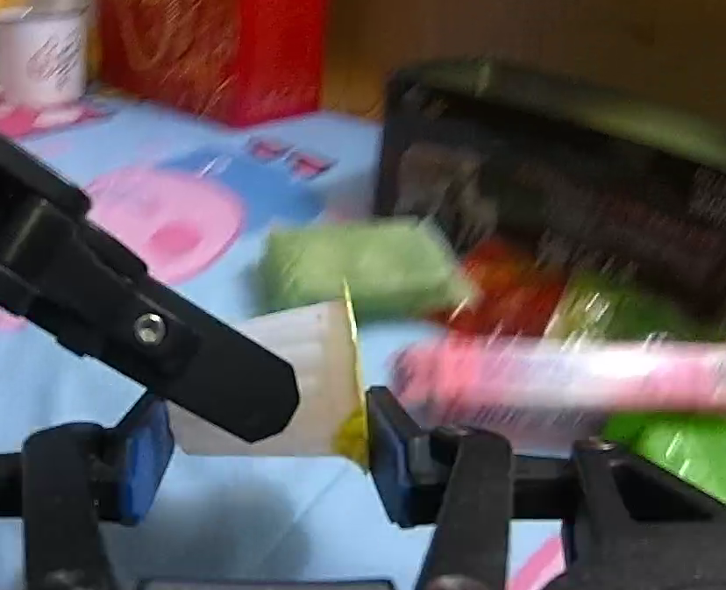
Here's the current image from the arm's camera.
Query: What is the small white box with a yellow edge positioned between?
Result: It is between the blue-padded jaws of the black gripper.
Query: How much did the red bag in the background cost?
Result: The photo can't show what the red bag cost.
Query: Which sits closer to the camera, the surface at [572, 152] or the surface at [157, 216], in this frame?
Result: The surface at [572, 152].
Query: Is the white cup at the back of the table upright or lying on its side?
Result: Upright
Query: Report the depth value at the white mug @ [36, 56]. [mm]
Result: Approx. 471 mm.
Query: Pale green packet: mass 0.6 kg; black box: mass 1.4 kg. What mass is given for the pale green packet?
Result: The pale green packet's mass is given as 0.6 kg.
